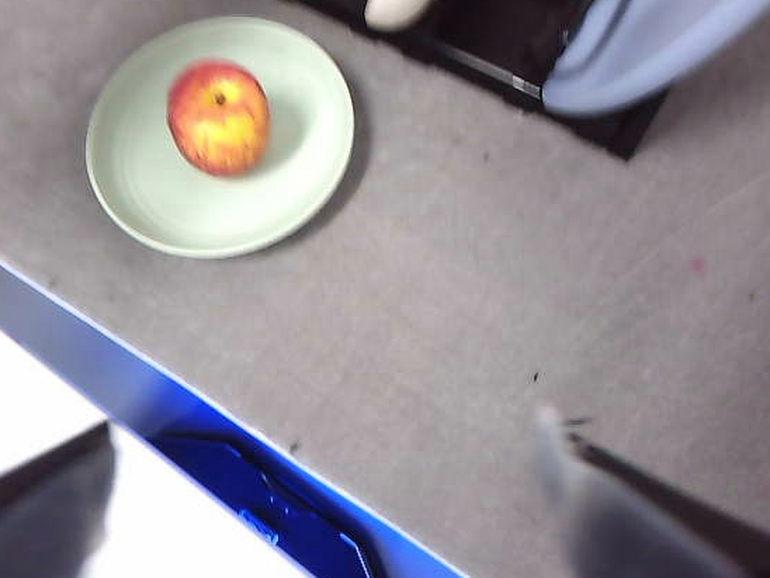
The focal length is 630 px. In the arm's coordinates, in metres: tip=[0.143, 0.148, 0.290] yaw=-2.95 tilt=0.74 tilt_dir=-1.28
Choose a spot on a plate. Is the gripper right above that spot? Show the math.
Plate: pixel (280, 135)
Where the gripper would land: (366, 514)
Error right in the image ≈ -0.064 m
Error up in the image ≈ 0.275 m
Image right, in the arm's axes = (cos(yaw), sin(yaw)) = (cos(-2.95), sin(-2.95)) = (-0.982, -0.190)
Image up, in the arm's axes = (-sin(yaw), cos(yaw)) = (0.190, -0.982)
Move = error right × image right + error up × image up = -0.064 × (-0.982, -0.190) + 0.275 × (0.190, -0.982) = (0.115, -0.258) m
Goal = tip + move = (0.143, 0.148) + (0.115, -0.258) = (0.258, -0.110) m
Distance to move = √(0.115² + (-0.258)²) = 0.282 m
Lined up (within 0.02 m)? 0.282 ≥ 0.02, so no
